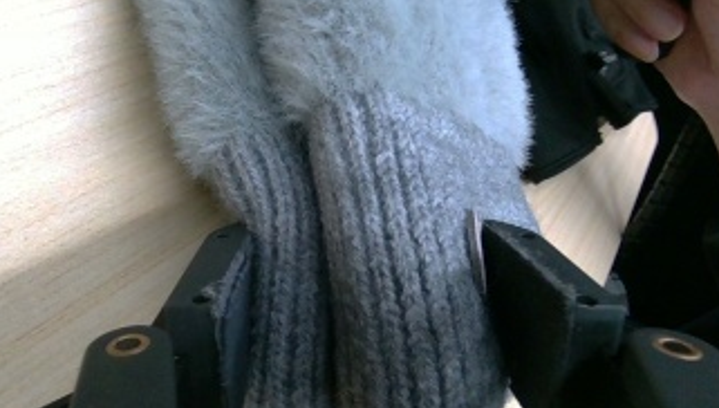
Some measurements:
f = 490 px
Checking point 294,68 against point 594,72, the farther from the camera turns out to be point 594,72.
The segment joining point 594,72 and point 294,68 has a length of 26.2 centimeters.
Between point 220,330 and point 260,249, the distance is 2.3 centimeters.
